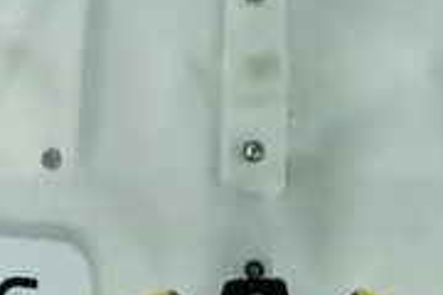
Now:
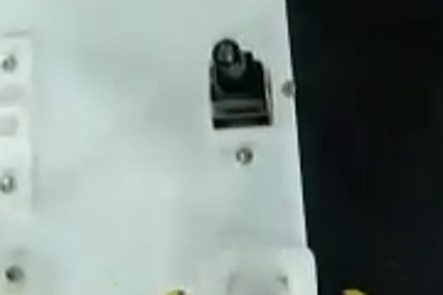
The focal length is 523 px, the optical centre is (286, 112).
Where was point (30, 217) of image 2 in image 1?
[281, 194]
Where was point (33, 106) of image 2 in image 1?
[288, 51]
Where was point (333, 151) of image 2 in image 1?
out of view
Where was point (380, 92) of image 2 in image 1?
out of view
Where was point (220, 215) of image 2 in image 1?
out of view
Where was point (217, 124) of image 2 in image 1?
out of view
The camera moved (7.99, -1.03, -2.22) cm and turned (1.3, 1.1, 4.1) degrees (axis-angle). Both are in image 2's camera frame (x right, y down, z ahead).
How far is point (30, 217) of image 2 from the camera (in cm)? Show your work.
Same point in image 1: (281, 194)
Lens distortion: too large to triangulate
Depth: about 15.3 cm
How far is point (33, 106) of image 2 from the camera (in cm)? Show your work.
Same point in image 1: (288, 51)
Lens distortion: too large to triangulate
Depth: about 15.9 cm
